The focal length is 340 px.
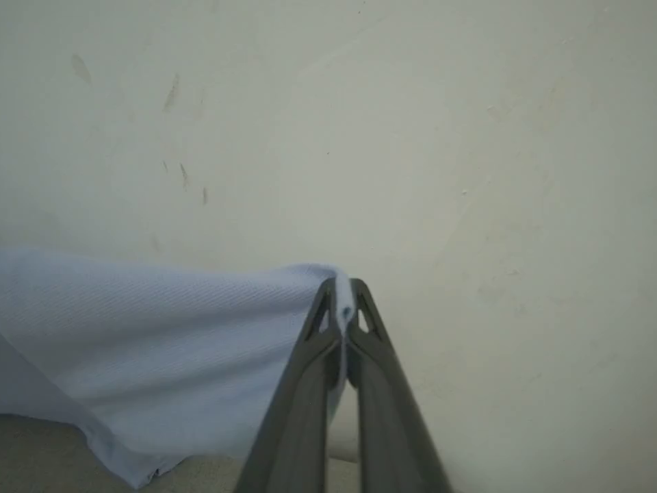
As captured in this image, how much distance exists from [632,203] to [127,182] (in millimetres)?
393

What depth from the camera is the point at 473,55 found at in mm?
203

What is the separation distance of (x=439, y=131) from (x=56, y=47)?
0.260 metres

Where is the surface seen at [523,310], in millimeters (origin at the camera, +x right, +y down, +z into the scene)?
(183, 61, 309)

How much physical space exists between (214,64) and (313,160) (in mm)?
88

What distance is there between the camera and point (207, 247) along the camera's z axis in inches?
11.70

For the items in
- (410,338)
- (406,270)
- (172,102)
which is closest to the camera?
(172,102)

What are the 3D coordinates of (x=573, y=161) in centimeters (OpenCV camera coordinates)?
(17.6, -6.1, 23.2)

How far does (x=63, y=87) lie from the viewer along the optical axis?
0.233 meters

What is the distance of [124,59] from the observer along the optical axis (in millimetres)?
221

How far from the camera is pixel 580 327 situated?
31.6cm

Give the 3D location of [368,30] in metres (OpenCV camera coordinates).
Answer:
(0.024, -0.131, 0.201)

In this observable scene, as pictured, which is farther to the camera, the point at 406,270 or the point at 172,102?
the point at 406,270

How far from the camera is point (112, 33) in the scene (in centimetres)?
21.3

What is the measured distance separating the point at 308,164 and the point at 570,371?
0.354 m

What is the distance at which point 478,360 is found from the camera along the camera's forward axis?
13.79 inches

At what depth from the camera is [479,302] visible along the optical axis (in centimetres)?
30.8

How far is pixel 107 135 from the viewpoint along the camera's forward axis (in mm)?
250

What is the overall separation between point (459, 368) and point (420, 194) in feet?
0.698

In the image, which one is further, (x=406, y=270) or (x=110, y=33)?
(x=406, y=270)

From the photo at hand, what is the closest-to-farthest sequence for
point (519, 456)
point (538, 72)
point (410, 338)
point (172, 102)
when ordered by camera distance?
1. point (538, 72)
2. point (172, 102)
3. point (410, 338)
4. point (519, 456)

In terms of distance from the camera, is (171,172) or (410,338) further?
(410,338)

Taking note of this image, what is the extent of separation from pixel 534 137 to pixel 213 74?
0.221 metres
